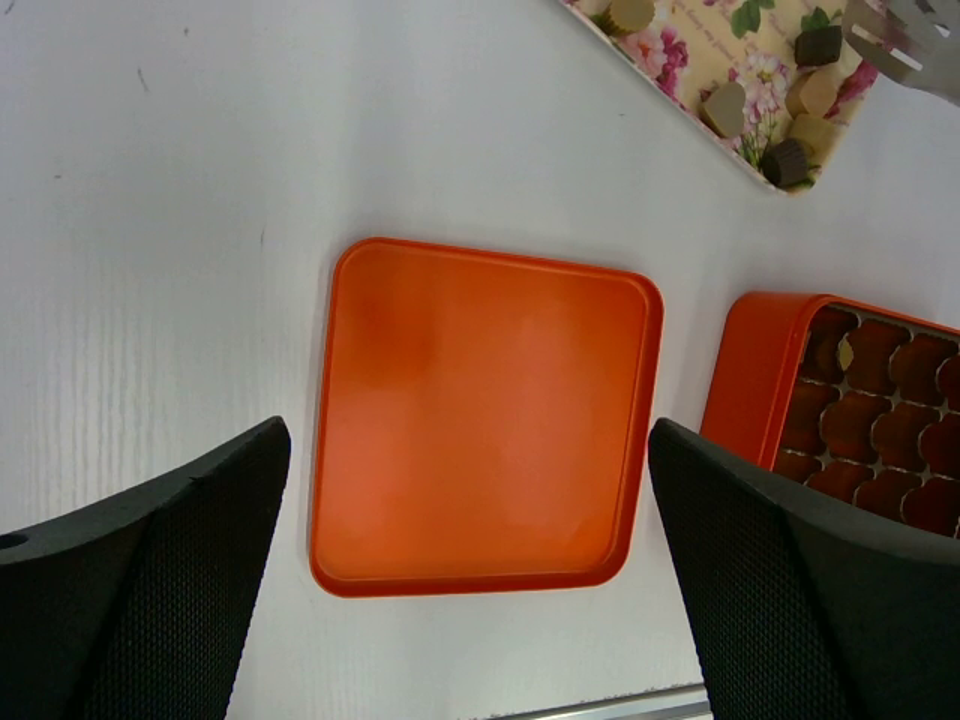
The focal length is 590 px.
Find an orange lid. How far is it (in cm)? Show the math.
Pixel: (488, 375)
Edges: (466, 591), (502, 254)
Apparent size = sqrt((502 - 466)^2 + (591 - 254)^2) = 339 px
Real size ≈ 18.8 cm
Depth = focal length * real size / apparent size = 590 * 18.8 / 339 = 32.7 cm
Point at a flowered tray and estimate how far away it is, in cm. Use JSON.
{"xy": [698, 45], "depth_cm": 32.7}
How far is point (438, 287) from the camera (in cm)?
30.4
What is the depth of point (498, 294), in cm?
31.4
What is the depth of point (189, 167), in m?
0.262
